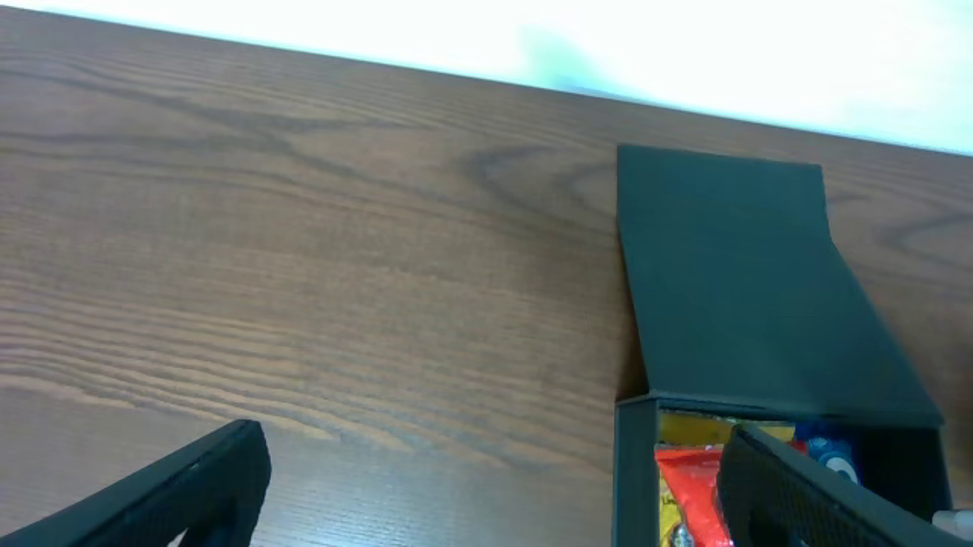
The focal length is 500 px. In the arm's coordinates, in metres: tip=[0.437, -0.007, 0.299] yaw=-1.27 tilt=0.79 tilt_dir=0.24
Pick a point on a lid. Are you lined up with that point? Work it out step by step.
Lid: at (765, 336)
Where the gripper would land, going straight down: (461, 445)
Gap right in the picture ≈ 0.224 m
Gap up in the picture ≈ 0.079 m
Picture right, in the arm's axes = (cos(yaw), sin(yaw)) = (cos(-1.27), sin(-1.27)) = (0.296, -0.955)
Picture up, in the arm's axes = (-sin(yaw), cos(yaw)) = (0.955, 0.296)
Move = gap right × picture right + gap up × picture up = 0.224 × (0.296, -0.955) + 0.079 × (0.955, 0.296) = (0.142, -0.191) m
New position = tip + move = (0.437, -0.007) + (0.142, -0.191) = (0.579, -0.198) m
Distance to move = √(0.142² + (-0.191)²) = 0.238 m
Lined up (within 0.02 m)? 0.238 ≥ 0.02, so no
